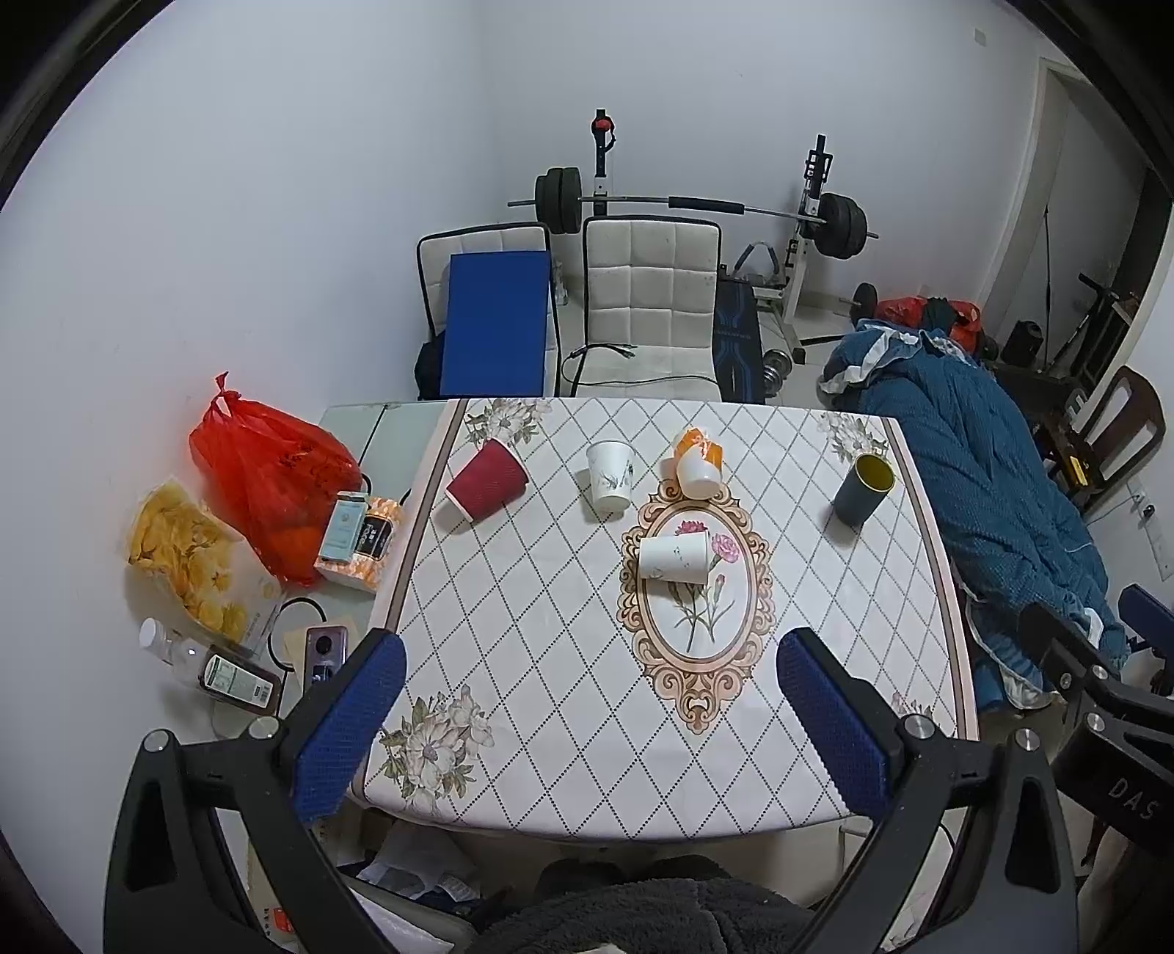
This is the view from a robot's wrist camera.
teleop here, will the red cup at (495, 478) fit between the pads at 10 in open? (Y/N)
Y

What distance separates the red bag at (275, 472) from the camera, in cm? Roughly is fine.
Around 52 cm

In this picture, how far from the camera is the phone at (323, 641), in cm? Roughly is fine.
Around 53 cm

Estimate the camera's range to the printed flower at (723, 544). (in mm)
Around 608 mm

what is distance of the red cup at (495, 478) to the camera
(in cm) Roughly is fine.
Around 61 cm

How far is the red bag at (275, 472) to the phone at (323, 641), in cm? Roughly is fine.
Around 25 cm

